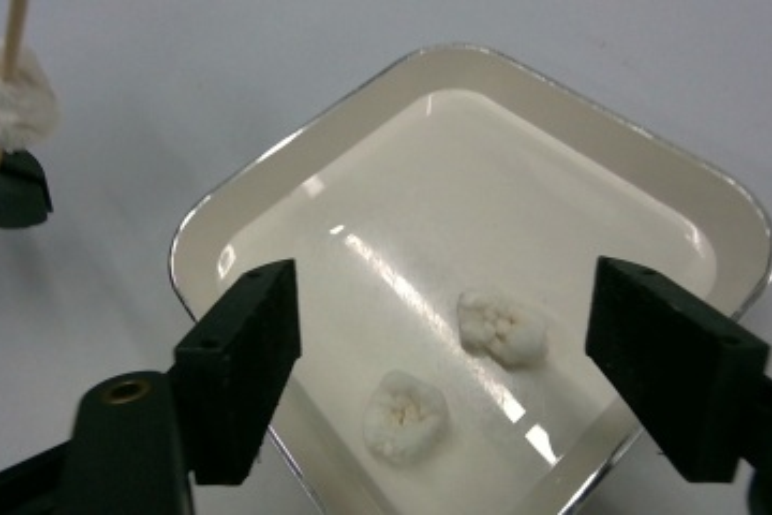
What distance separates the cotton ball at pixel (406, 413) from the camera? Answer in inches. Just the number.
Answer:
4.9
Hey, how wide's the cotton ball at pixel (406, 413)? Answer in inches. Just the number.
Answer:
0.8
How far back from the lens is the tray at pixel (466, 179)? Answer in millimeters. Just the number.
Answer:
177
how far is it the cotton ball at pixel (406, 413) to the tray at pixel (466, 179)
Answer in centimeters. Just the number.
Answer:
9.1
